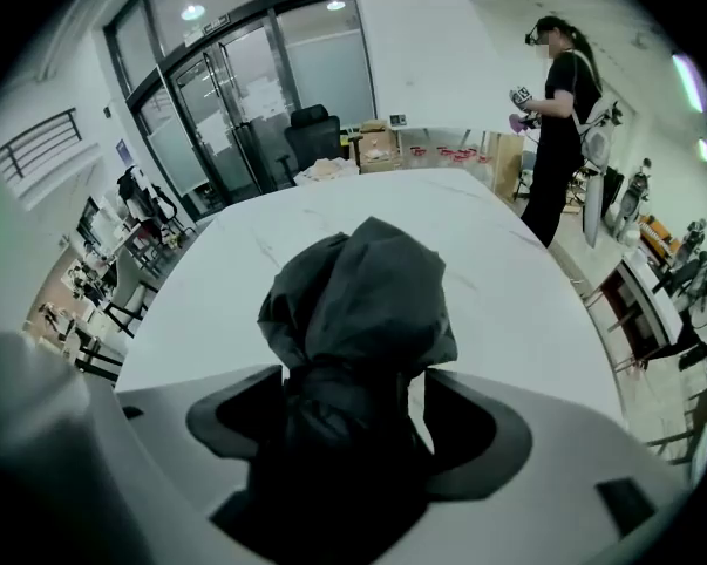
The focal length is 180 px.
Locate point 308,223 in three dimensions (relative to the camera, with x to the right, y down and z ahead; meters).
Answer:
(-0.077, -0.103, 0.296)

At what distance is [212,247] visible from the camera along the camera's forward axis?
32.3 cm

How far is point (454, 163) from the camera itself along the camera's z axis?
1.345m

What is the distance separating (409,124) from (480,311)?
6.349 ft

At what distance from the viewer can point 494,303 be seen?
15.6 cm

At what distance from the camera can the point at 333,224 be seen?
0.280 m

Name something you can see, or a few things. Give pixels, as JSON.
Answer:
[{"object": "umbrella", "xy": [360, 298]}]

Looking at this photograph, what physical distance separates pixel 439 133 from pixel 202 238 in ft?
6.939

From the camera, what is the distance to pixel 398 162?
4.438ft

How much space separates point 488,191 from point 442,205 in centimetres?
12.7

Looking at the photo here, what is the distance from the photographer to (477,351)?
13.3cm

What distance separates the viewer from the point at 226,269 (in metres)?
0.264

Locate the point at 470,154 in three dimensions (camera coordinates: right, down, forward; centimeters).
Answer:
(113.7, -124.9, 131.2)

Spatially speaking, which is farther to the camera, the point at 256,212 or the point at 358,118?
the point at 358,118

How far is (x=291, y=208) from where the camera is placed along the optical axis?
1.133ft

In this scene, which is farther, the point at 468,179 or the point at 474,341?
the point at 468,179

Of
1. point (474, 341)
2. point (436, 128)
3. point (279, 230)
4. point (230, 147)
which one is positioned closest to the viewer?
point (474, 341)

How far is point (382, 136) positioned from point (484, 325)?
201.9cm
